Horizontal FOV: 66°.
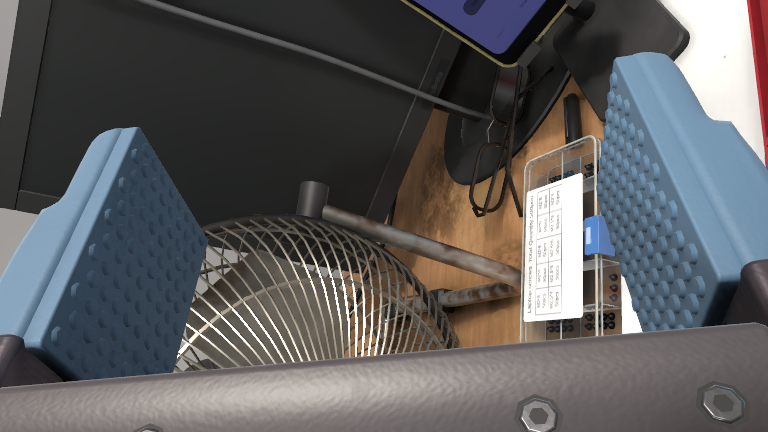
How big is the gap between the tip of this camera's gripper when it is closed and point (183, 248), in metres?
0.050

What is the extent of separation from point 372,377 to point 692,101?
0.236 ft

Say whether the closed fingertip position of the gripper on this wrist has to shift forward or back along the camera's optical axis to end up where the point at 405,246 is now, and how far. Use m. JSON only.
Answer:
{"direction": "forward", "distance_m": 0.245}

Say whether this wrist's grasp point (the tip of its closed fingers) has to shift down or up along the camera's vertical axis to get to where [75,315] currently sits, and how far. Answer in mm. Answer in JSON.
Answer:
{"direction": "down", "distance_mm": 28}

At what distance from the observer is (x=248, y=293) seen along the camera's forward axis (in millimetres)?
315

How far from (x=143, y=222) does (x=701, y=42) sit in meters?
0.314

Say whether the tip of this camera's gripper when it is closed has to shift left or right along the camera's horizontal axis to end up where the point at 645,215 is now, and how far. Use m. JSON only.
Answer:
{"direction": "right", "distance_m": 0.045}

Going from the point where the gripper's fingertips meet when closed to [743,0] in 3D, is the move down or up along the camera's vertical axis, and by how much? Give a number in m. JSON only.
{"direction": "up", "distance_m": 0.099}

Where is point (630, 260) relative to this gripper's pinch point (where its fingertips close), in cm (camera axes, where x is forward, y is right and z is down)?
(-1.5, 4.9, 2.1)

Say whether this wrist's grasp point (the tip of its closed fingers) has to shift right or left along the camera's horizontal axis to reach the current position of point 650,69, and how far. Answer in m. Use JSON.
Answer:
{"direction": "right", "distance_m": 0.048}

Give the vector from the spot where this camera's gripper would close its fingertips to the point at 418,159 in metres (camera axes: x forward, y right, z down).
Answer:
(0.469, 0.036, -0.045)

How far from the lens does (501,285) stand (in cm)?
41.8

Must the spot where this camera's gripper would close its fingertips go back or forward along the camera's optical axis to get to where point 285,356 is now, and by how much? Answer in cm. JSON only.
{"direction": "forward", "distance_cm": 19.5}

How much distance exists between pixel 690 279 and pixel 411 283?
0.300 m

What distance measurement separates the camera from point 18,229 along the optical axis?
1.042 m

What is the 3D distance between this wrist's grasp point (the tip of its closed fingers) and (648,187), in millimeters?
56

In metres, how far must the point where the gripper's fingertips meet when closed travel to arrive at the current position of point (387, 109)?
0.317

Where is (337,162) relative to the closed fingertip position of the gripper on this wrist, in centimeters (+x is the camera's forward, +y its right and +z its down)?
(31.8, -3.4, -2.9)

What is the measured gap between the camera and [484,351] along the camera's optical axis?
0.067 m

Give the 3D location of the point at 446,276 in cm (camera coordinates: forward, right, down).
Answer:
(50.8, 5.4, 5.2)
